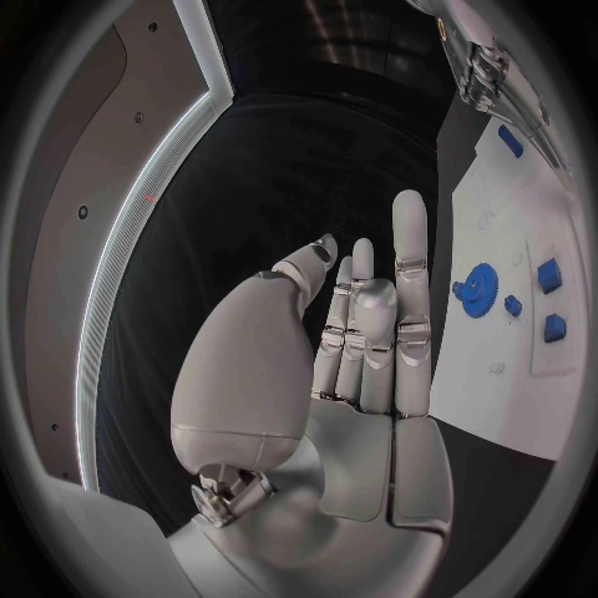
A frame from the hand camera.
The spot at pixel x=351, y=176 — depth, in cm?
That's 66.6 cm.
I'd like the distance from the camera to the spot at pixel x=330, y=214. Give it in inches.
Roughly 25.2 in.
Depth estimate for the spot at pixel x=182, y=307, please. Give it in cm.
About 68.6 cm from the camera.
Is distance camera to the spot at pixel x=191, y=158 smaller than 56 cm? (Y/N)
N
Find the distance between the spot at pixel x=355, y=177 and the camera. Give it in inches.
26.1 in from the camera.
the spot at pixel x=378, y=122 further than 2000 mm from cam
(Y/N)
N
